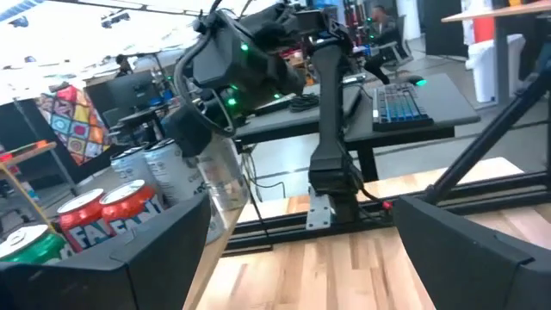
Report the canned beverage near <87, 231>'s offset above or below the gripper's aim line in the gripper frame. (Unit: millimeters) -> down 146 millimeters
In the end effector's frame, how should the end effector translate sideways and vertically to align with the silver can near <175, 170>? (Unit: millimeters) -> left 143 millimeters / down 83 millimeters
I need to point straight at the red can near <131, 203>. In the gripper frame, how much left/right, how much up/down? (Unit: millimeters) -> left 181 millimeters / down 105 millimeters
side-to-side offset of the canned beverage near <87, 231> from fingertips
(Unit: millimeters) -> left 246 millimeters
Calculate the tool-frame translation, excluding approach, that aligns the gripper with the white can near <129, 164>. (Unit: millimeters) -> left 206 millimeters / down 77 millimeters
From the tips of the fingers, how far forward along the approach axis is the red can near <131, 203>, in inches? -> about 7.4 inches
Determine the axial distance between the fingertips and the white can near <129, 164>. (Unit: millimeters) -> about 241 millimeters
